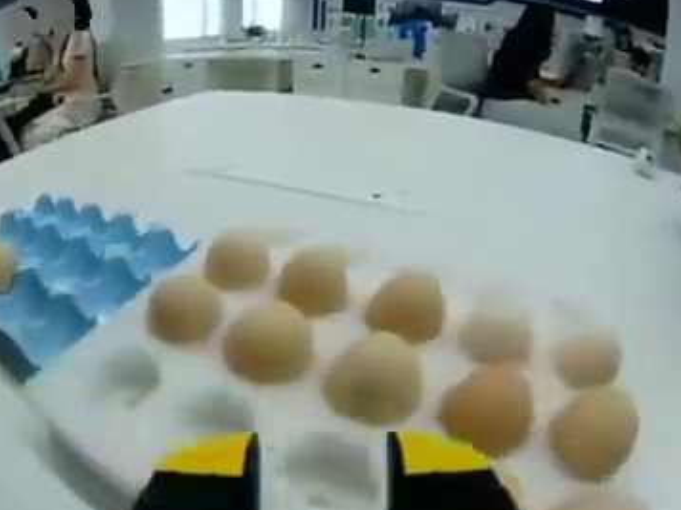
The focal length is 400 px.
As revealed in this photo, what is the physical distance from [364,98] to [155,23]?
119.90 inches

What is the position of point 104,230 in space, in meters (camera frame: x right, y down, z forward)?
(-0.197, -0.020, 0.293)

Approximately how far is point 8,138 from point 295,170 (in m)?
2.039

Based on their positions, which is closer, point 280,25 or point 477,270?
point 477,270

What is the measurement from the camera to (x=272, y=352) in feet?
0.556

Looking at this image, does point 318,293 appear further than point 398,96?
No

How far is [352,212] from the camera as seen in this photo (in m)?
0.393

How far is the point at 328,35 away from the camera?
5.898m

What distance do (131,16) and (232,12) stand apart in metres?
2.543

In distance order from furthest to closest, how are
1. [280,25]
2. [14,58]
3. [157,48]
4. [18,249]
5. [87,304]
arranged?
[280,25] > [157,48] > [14,58] > [18,249] > [87,304]

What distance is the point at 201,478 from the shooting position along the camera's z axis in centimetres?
7.5

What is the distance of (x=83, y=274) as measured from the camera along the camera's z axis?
0.242 metres

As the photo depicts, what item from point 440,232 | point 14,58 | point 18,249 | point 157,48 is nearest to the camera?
point 18,249

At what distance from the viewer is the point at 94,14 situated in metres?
3.065

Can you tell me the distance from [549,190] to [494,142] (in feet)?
0.761

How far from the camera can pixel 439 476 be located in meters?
0.081

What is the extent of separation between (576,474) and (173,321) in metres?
0.195

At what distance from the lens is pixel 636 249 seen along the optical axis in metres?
0.363

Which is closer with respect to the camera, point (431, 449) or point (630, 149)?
point (431, 449)

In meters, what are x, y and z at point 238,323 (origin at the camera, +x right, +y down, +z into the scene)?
(-0.047, 0.032, 0.181)

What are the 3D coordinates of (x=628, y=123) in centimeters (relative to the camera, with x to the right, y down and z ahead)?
(183.9, -82.0, 196.7)

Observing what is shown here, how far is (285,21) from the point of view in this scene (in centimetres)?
596.7

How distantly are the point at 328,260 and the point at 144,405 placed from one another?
122 mm
